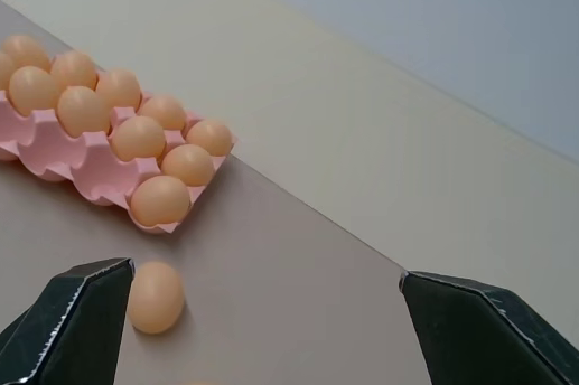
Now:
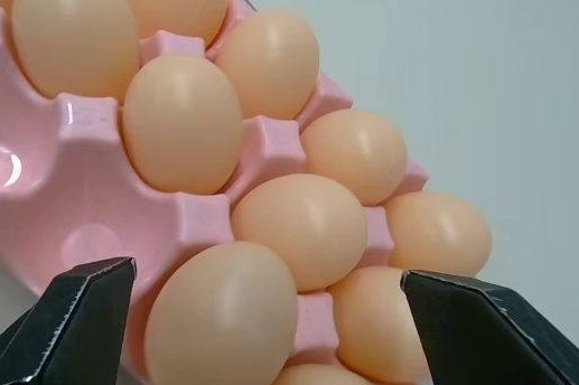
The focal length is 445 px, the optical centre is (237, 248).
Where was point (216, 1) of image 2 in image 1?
[91, 72]
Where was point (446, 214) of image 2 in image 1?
[208, 127]
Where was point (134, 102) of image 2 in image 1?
[60, 107]
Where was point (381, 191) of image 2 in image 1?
[176, 124]
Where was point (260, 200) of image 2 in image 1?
[116, 131]
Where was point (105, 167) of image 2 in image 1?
[54, 132]
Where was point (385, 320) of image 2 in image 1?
[176, 161]
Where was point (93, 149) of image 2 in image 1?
[47, 125]
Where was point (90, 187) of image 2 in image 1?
[49, 142]
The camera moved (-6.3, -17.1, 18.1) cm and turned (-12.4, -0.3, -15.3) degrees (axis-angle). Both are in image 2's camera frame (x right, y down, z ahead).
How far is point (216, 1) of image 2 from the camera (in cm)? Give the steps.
Same point in image 1: (91, 72)
Lens distortion: small
Corrected for the turn = (91, 72) rotated by (12.4, 0.3, 15.3) degrees = (147, -89)
Shift in y = -89 - 1 = -90 px
Pixels from centre = -89 - 248 = -337 px
Depth = (focal length · move down - pixels from centre · move ahead) / shift = (445 · (-17.1) - (-337) · 18.1) / (-90) = (-7609.5 - (-6099.7)) / (-90) = -1509.8 / (-90) = 16.8 cm
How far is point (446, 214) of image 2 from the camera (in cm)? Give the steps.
Same point in image 1: (208, 127)
Lens distortion: small
Corrected for the turn = (208, 127) rotated by (12.4, 0.3, 15.3) degrees = (257, 13)
Shift in y = 13 - 214 = -201 px
Pixels from centre = 13 - 248 = -235 px
Depth = (focal length · move down - pixels from centre · move ahead) / shift = (445 · (-17.1) - (-235) · 18.1) / (-201) = (-7609.5 - (-4253.5)) / (-201) = -3356 / (-201) = 16.7 cm
